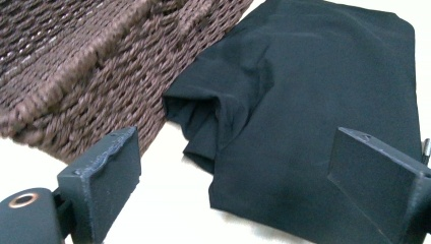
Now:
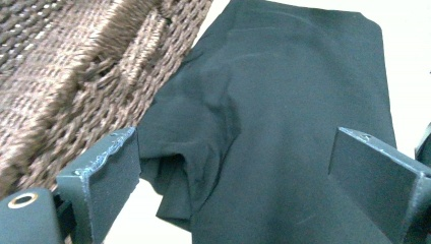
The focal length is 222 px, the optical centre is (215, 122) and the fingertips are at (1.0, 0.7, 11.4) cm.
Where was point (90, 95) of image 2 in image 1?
[154, 26]
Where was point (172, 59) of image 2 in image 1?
[216, 31]
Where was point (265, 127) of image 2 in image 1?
[294, 89]
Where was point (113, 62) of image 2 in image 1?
[176, 6]
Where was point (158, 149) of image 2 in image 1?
[196, 93]
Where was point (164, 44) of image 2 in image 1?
[212, 14]
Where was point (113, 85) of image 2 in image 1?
[171, 28]
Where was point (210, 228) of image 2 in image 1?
[233, 161]
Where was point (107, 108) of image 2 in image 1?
[162, 46]
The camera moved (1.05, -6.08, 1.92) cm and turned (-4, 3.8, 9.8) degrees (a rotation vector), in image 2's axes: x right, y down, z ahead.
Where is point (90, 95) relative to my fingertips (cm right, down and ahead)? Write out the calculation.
In image 1: (154, 26)
Lens distortion: small
With the camera's turn undone = (154, 26) rotated by (4, -3.8, -9.8) degrees = (118, 18)
Parallax in y = 18 − 95 = -77 px
Pixels from centre = 18 − 122 = -104 px
Depth = (focal length × move down − pixels from centre × move ahead) ÷ parallax = (222 × (-6.08) − (-104) × 1.92) ÷ (-77) = (-1349.76 − (-199.68)) ÷ (-77) = -1150.08 ÷ (-77) = 14.9 cm
Right of the camera = (x − centre x) × depth ÷ focal length = (90 − 215) × 14.9 ÷ 222 = -8.4 cm
Down from the camera = (y − centre y) × depth ÷ focal length = (95 − 122) × 14.9 ÷ 222 = -1.8 cm
From the fingertips = (right, down, depth) − fingertips = (-8.4, -1.8, 14.9) − (1.0, 0.7, 11.4) = (-9.4, -2.5, 3.5) cm
Is that point where the fingertips would close? no
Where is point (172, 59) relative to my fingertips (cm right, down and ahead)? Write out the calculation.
In image 1: (216, 31)
Lens distortion: small
With the camera's turn undone = (216, 31) rotated by (4, -3.8, -9.8) degrees = (184, 14)
Parallax in y = 14 − 59 = -45 px
Pixels from centre = 14 − 122 = -108 px
Depth = (focal length × move down − pixels from centre × move ahead) ÷ parallax = (222 × (-6.08) − (-108) × 1.92) ÷ (-45) = (-1349.76 − (-207.36)) ÷ (-45) = -1142.4 ÷ (-45) = 25.4 cm
Right of the camera = (x − centre x) × depth ÷ focal length = (172 − 215) × 25.4 ÷ 222 = -4.9 cm
Down from the camera = (y − centre y) × depth ÷ focal length = (59 − 122) × 25.4 ÷ 222 = -7.2 cm
From the fingertips = (right, down, depth) − fingertips = (-4.9, -7.2, 25.4) − (1.0, 0.7, 11.4) = (-5.9, -7.9, 14.0) cm
Is that point where the fingertips would close? no
